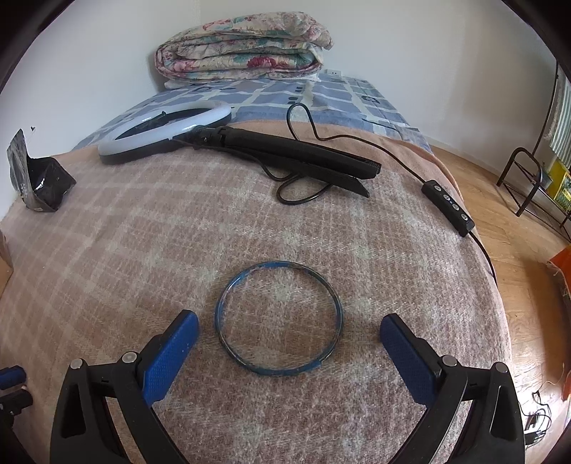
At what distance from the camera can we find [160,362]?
6.8 cm

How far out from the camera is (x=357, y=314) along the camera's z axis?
11.7 cm

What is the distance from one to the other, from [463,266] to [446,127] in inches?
59.16

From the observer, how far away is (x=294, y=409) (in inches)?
3.33

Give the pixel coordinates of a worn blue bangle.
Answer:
[223,303]

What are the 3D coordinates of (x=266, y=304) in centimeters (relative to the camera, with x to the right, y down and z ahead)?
(-1.1, 3.2, 12.1)

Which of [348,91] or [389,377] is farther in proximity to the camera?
[348,91]

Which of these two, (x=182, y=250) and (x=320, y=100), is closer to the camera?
(x=182, y=250)

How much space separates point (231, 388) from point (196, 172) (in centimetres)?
19.7

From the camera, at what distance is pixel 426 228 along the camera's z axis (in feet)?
0.536

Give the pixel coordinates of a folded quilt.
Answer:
(242, 46)

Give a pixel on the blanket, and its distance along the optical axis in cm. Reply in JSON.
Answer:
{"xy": [178, 232], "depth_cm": 15.4}

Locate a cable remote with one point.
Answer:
(448, 207)

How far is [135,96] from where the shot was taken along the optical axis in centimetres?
60.8

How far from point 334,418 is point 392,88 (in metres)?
1.475

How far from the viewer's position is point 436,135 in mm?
1083

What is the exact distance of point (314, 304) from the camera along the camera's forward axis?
0.122 metres

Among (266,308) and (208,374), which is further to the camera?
(266,308)

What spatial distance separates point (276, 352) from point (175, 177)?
0.194m

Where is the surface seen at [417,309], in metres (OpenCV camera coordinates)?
(0.082, 0.039, 0.117)

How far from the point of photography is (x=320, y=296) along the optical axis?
0.409 feet

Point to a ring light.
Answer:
(160, 128)
